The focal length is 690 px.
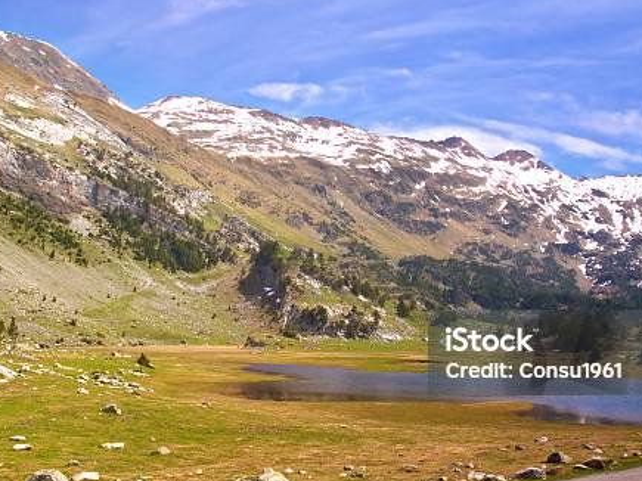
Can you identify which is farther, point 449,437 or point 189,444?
point 449,437

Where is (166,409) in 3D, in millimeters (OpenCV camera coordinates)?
(-16849, 18476, 75828)

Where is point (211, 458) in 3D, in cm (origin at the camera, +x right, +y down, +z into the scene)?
(-864, 1732, 5506)

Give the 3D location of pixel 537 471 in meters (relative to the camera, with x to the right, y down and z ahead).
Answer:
(15.48, 16.49, 48.55)

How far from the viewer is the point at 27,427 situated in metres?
59.4

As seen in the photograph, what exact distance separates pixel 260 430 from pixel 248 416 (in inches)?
395

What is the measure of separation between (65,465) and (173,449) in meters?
11.0

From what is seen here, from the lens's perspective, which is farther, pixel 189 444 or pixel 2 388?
pixel 2 388

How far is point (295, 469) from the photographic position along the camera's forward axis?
5111cm

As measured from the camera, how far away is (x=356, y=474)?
49602 mm

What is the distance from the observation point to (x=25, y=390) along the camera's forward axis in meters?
75.9

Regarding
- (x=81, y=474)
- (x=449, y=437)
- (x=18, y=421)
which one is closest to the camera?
(x=81, y=474)

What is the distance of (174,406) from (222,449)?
21489 millimetres

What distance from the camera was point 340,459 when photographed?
56894mm

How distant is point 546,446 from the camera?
64492 millimetres

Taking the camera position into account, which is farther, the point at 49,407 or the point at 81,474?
the point at 49,407

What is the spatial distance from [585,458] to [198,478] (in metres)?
31.2

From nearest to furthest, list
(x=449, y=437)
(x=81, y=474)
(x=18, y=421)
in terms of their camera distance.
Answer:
(x=81, y=474) → (x=18, y=421) → (x=449, y=437)

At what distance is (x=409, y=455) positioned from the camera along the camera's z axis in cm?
5976

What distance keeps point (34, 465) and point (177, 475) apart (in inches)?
379

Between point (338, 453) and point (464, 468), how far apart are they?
12337 mm

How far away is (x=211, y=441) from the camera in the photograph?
204 ft

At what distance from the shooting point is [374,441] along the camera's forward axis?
67733 millimetres
